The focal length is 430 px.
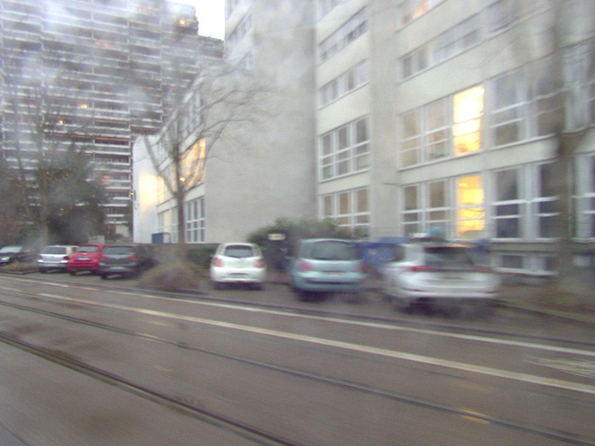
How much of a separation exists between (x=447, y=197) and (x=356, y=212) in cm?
508

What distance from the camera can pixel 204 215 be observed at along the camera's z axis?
26.0 meters

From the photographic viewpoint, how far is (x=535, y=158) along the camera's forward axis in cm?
1686

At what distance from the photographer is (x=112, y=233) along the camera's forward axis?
55890mm

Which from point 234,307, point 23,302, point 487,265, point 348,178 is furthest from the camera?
point 348,178

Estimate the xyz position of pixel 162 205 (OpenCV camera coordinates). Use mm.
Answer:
(-12552, -1586, 39254)

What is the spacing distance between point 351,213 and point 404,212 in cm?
289

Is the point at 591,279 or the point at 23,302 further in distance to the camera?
the point at 23,302

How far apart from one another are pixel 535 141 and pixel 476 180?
4.44 metres

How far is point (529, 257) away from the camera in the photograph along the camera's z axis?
56.7ft

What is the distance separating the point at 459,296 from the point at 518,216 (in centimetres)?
1091

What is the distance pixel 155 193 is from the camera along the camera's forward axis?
139 ft

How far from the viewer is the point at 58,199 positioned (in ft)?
101

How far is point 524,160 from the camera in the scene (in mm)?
17225

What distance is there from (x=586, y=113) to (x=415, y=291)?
5.11 m

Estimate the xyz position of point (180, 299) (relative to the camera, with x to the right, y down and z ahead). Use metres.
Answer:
(-3.33, 2.11, 11.98)

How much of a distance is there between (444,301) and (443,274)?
0.49 meters

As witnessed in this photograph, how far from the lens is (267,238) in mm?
19887

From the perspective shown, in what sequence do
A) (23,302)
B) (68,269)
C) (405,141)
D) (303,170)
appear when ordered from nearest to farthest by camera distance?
1. (23,302)
2. (68,269)
3. (405,141)
4. (303,170)

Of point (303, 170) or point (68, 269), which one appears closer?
point (68, 269)

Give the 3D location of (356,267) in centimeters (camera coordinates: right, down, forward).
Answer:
(140, 104, 1047)

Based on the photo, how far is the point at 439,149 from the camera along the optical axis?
2157 cm
